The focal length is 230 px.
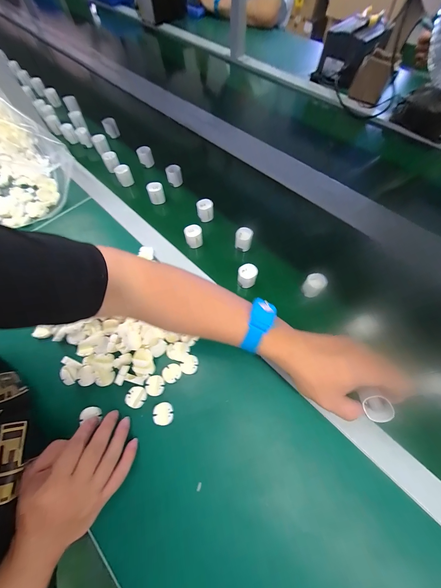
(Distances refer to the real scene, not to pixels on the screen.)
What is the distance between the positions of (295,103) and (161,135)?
0.765 m

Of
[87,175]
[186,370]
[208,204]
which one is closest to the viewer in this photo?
[186,370]

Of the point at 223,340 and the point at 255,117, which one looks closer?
the point at 223,340

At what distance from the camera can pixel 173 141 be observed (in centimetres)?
90.2

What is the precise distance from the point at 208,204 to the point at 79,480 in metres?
0.471

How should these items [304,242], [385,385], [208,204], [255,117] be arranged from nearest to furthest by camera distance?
[385,385], [208,204], [304,242], [255,117]

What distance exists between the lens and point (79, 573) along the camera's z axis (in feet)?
2.497

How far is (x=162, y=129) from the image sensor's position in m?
0.865

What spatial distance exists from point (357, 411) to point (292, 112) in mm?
1506

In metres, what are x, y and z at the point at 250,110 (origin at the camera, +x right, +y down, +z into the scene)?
(0.179, -1.086, 1.335)

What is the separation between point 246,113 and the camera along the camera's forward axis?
4.489ft

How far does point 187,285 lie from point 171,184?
370 millimetres

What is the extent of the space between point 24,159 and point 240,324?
66.1 cm

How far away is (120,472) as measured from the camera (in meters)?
0.272

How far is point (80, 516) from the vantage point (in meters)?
0.241

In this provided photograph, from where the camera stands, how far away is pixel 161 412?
313 millimetres

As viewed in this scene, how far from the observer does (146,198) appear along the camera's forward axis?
55.6cm

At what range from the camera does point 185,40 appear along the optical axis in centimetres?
96.5

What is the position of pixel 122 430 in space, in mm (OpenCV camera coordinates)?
(-128, 178, 295)

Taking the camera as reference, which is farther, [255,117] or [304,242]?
[255,117]

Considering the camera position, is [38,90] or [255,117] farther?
[255,117]

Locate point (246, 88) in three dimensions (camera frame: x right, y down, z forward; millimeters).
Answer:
(138, -1087, 1193)

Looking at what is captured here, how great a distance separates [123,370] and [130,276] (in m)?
0.158
